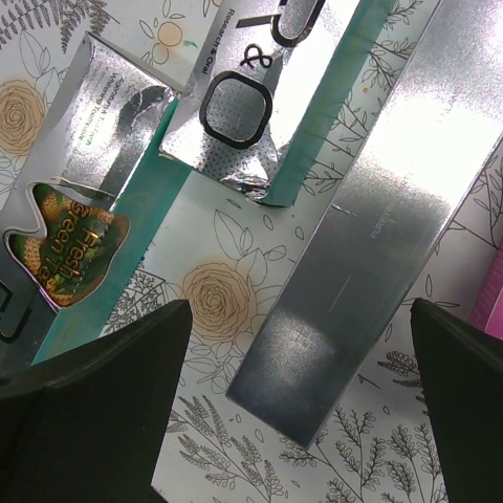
<question>If you stood behind the camera looking the way it points, which hand would be on the side of the silver box at x=478, y=60: left or right?</question>
<answer>right</answer>
<question>For someone behind the camera facing the same way, is the silver box at x=478, y=60 on their right-hand side?</question>
<answer>yes</answer>
